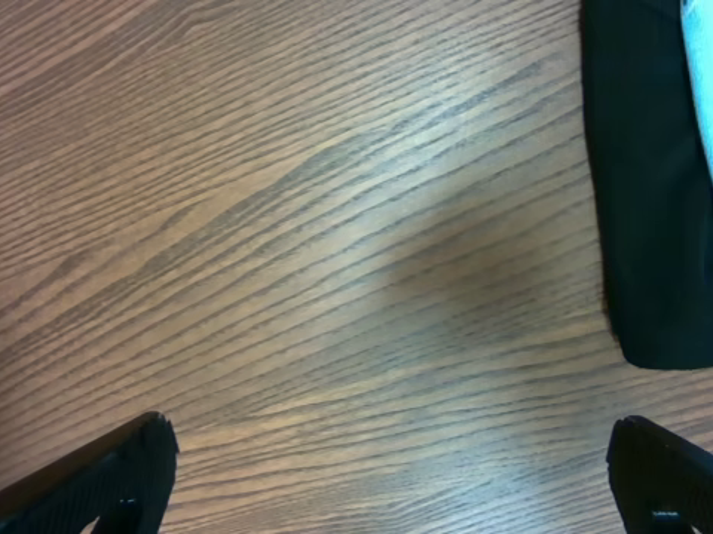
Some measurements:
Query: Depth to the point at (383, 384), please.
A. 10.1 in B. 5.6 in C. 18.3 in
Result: A
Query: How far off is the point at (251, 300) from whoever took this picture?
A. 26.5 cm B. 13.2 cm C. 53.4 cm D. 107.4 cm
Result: A
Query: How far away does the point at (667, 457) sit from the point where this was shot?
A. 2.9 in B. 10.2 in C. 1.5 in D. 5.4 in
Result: A
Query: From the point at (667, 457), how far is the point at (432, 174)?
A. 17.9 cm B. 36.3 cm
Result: A
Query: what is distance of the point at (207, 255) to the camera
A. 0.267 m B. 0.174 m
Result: A
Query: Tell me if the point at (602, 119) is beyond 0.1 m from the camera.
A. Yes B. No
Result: A
